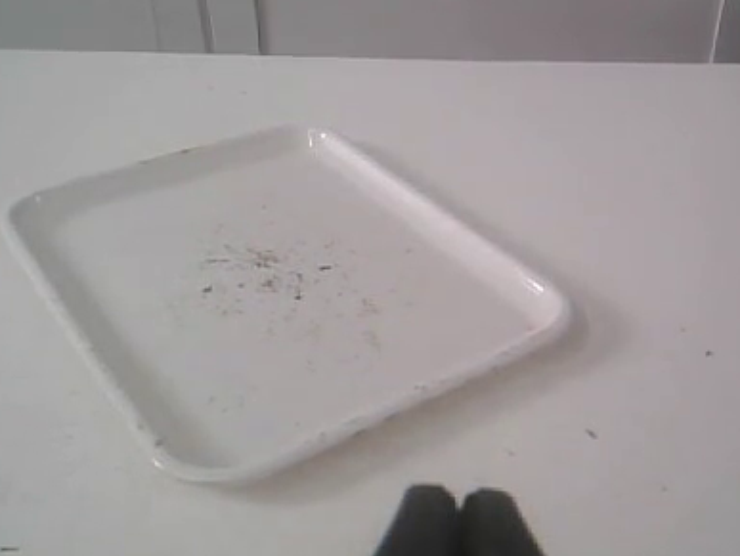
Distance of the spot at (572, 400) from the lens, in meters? 0.380 meters.
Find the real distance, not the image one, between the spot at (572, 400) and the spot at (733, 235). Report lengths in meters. 0.166 meters.
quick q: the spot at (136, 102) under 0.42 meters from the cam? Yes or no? No.
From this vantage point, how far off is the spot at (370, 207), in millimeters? 519 millimeters.
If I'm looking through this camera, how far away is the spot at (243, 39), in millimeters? 1192 millimeters.
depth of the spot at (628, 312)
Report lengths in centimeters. 43.0 centimeters.
